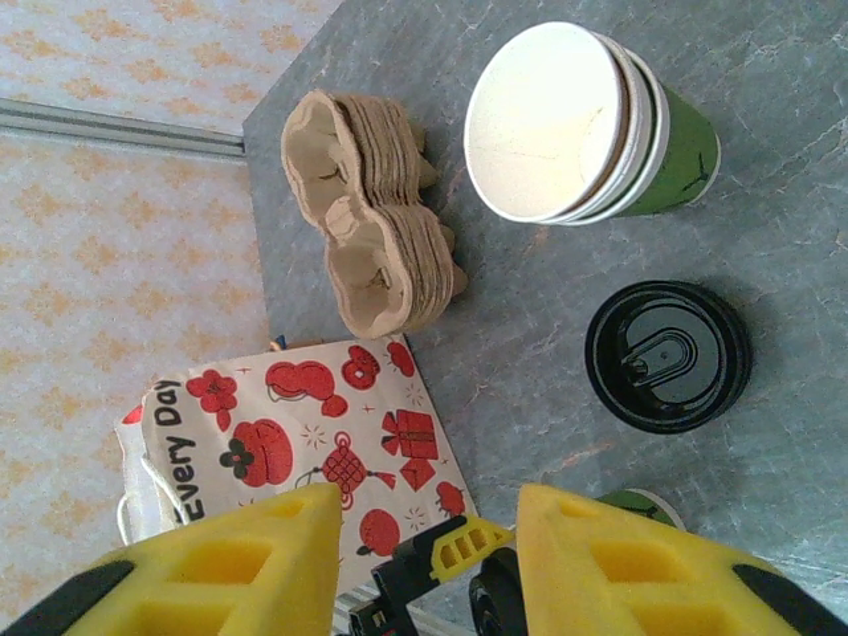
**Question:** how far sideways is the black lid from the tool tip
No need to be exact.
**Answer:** Right: 0.14 meters.

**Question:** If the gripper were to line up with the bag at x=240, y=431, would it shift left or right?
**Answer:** Left.

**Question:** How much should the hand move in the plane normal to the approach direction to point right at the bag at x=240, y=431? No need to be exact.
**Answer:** Left: 0.15 meters / down: 0.19 meters.

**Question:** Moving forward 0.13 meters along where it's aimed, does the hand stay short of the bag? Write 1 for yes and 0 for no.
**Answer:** 1

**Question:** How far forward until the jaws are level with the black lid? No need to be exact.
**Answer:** ~0.20 meters.

